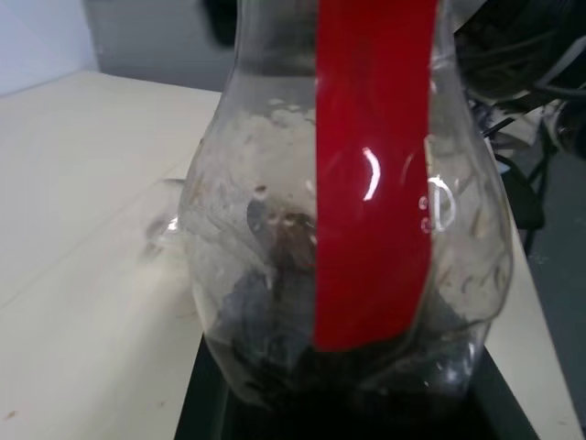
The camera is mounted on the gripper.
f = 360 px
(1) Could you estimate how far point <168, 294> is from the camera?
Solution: Somewhere near 29.4 cm.
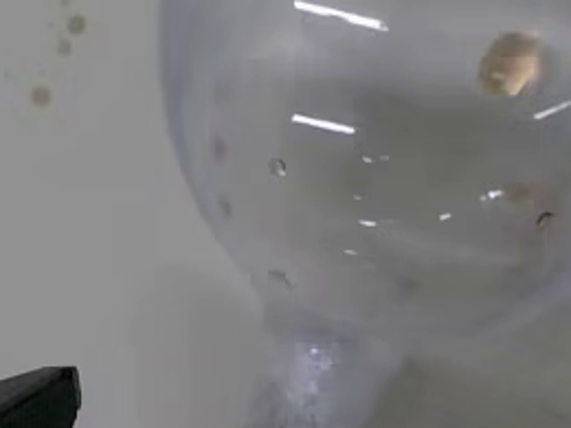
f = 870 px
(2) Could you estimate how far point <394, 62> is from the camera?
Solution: Somewhere near 13.8 cm.
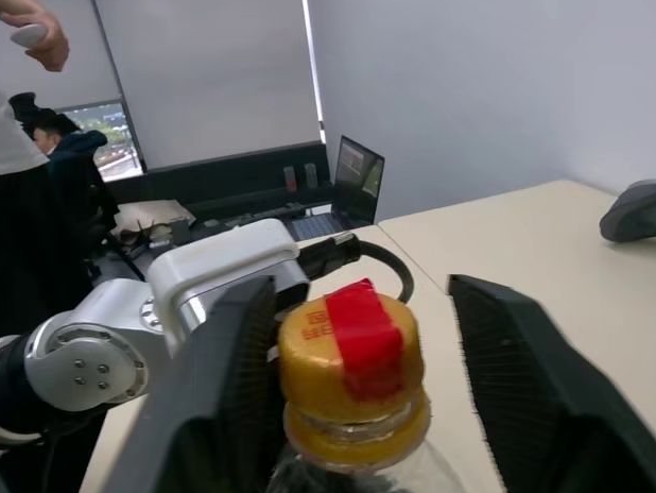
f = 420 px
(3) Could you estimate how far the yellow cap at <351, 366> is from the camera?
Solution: Somewhere near 7.5 cm.
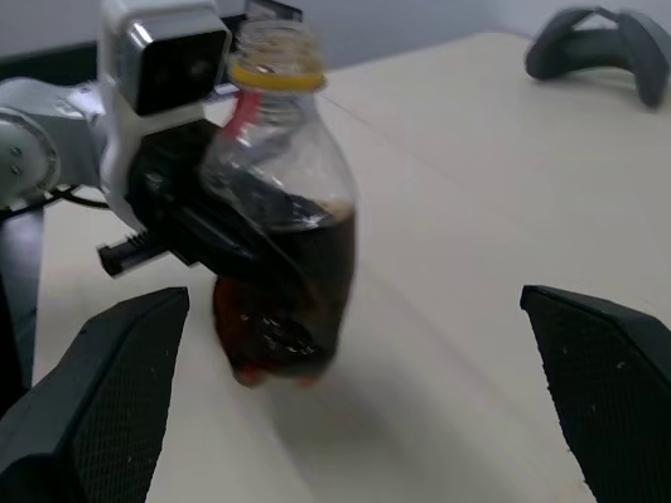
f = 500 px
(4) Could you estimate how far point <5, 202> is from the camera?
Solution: Somewhere near 27.4 cm.
